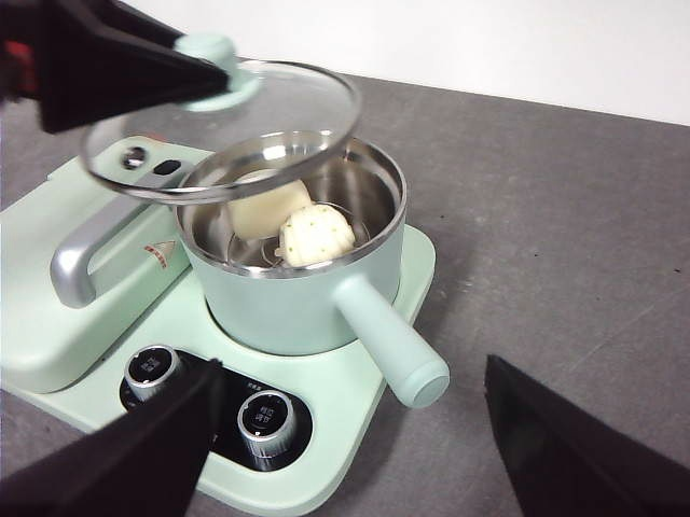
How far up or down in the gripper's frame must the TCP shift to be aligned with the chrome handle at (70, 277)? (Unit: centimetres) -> The gripper should go 5.5 centimetres down.
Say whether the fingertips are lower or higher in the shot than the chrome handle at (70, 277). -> The fingertips are lower in the shot.
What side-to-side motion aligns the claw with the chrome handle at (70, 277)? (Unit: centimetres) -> Approximately 18.4 centimetres to the left.
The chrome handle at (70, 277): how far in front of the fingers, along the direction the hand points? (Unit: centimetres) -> Roughly 18.7 centimetres.
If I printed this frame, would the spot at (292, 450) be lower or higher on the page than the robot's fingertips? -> The spot at (292, 450) is lower in the frame.
